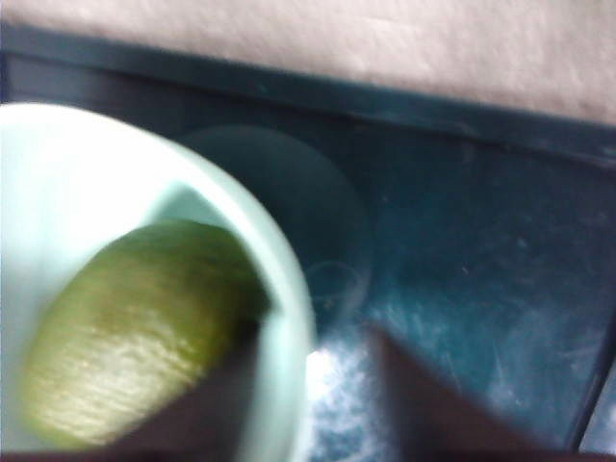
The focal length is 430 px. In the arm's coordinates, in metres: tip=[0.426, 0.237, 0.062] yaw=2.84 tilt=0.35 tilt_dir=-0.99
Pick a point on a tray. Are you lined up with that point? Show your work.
Tray: at (462, 242)
Going straight down, the gripper lands at: (333, 312)
Gap right in the picture ≈ 0.038 m
Gap up in the picture ≈ 0.025 m
Picture right, in the arm's axes = (cos(yaw), sin(yaw)) = (cos(2.84), sin(2.84)) = (-0.955, 0.297)
Picture up, in the arm's axes = (-sin(yaw), cos(yaw)) = (-0.297, -0.955)
Move = gap right * picture right + gap up * picture up = 0.038 * (-0.955, 0.297) + 0.025 * (-0.297, -0.955) = (-0.044, -0.013) m
Goal = tip + move = (0.426, 0.237) + (-0.044, -0.013) = (0.382, 0.224) m
Length of the move = sqrt((-0.044)^2 + (-0.013)^2) = 0.046 m
Lined up (within 0.02 m)? 0.046 >= 0.02, so no
